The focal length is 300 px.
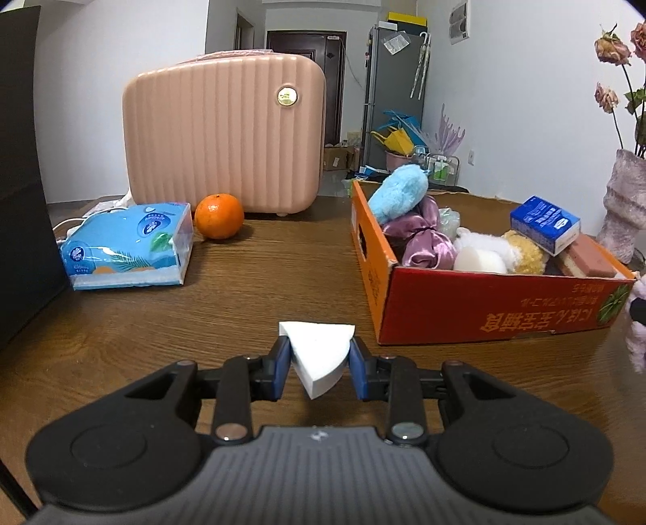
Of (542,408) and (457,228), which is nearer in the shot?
(542,408)

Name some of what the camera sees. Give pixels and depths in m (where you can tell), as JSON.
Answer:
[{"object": "pink ribbed case", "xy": [222, 141], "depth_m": 0.369}, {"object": "orange cardboard box", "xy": [485, 315], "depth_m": 0.211}, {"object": "pink sponge block", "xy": [589, 257]}, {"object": "white round sponge", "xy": [481, 261], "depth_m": 0.235}, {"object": "white wedge-shaped sponge", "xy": [319, 355], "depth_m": 0.136}, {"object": "blue tissue pack", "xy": [544, 224], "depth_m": 0.255}]

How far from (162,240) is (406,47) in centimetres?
302.7

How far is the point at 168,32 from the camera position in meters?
1.77

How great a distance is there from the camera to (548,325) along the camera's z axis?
224mm

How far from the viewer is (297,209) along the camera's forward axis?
1.396 feet

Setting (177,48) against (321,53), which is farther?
(321,53)

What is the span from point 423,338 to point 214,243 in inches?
10.64

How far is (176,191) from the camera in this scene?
15.91 inches

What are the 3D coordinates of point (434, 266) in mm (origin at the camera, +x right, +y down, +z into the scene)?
(109, -4, 274)

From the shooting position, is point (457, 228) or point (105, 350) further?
point (457, 228)

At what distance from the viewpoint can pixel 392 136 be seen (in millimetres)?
2417

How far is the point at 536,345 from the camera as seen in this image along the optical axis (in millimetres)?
223

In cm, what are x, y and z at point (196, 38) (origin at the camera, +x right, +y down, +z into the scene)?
(-105.7, -196.6, 183.0)

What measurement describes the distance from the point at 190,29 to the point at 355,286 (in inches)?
109.78

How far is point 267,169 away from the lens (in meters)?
0.39

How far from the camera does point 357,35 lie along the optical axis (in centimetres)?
344.0

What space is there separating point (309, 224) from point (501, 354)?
11.90 inches
